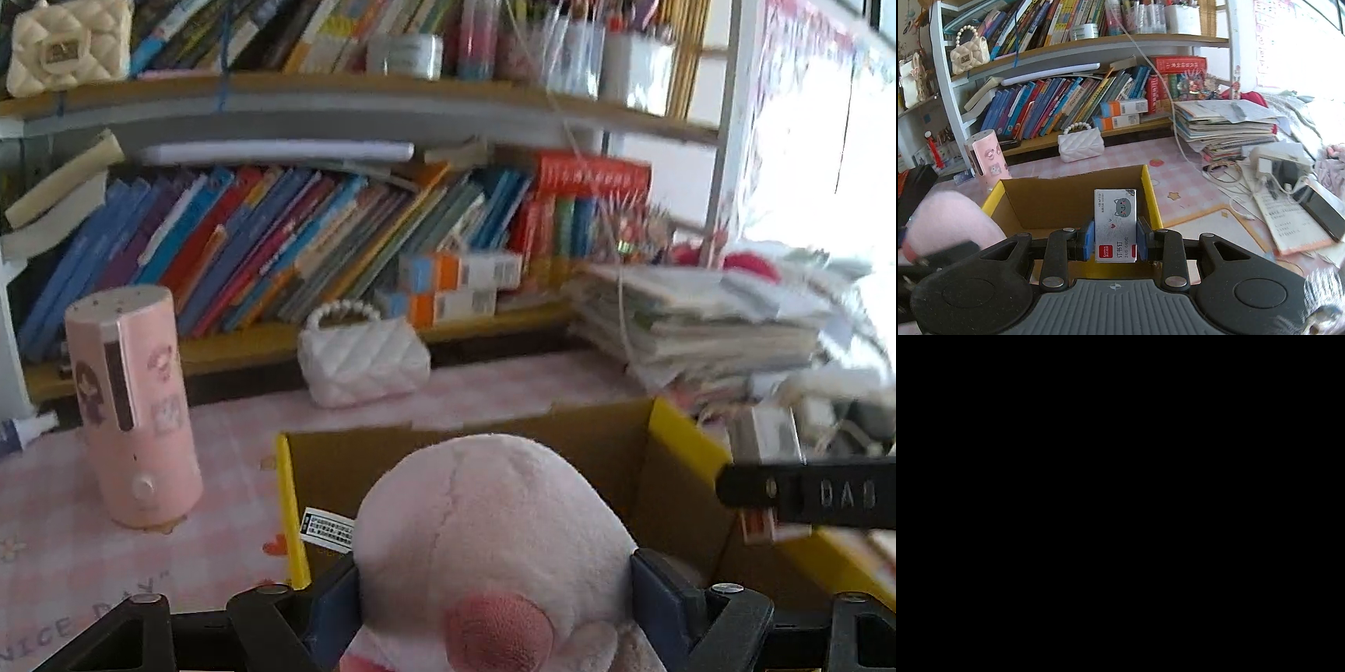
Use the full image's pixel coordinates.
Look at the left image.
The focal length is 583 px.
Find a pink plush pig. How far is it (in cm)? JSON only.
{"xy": [493, 546], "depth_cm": 11.5}
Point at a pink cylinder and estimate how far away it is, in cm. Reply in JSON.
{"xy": [131, 406], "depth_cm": 32.8}
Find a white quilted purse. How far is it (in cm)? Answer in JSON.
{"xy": [363, 355], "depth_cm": 56.7}
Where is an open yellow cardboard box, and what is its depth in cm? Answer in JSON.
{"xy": [680, 445], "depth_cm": 35.2}
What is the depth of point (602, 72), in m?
0.62
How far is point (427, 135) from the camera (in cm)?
72.9
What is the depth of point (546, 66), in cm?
57.5
